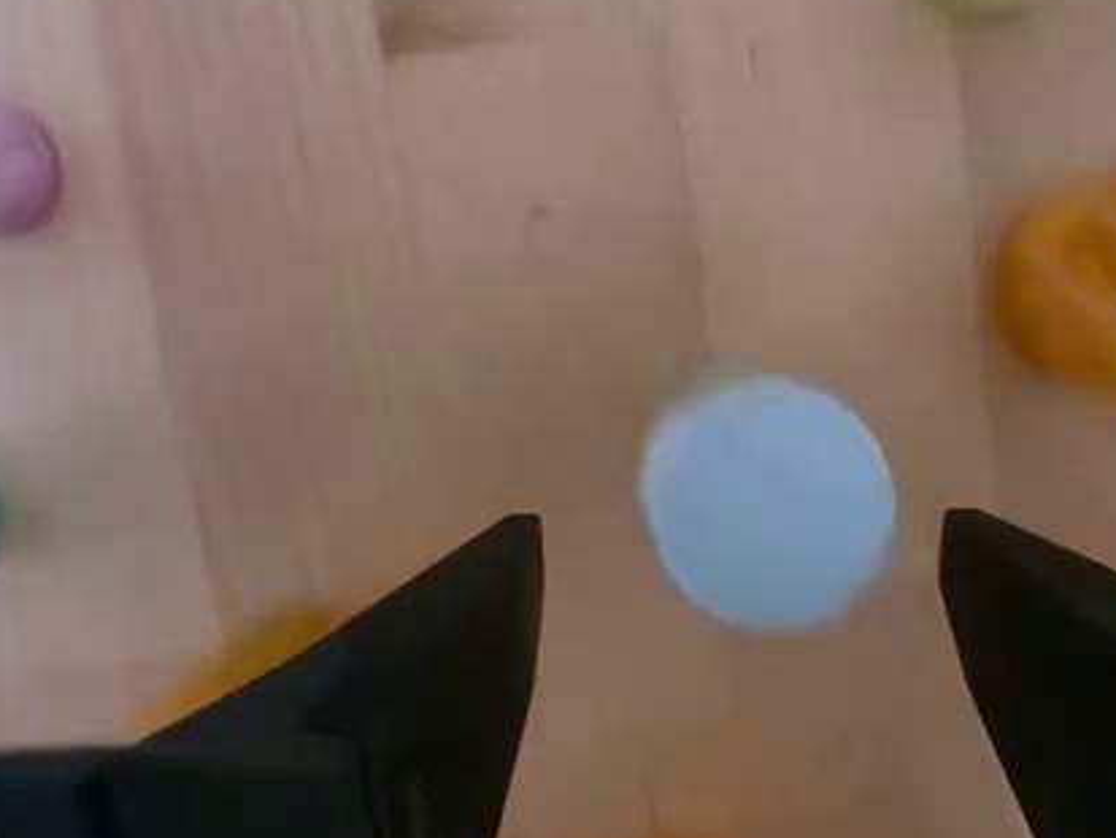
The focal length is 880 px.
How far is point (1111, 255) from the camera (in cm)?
11.3
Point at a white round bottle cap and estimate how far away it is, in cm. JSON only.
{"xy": [763, 504], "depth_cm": 8.7}
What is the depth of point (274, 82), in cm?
14.2
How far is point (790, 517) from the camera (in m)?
0.087
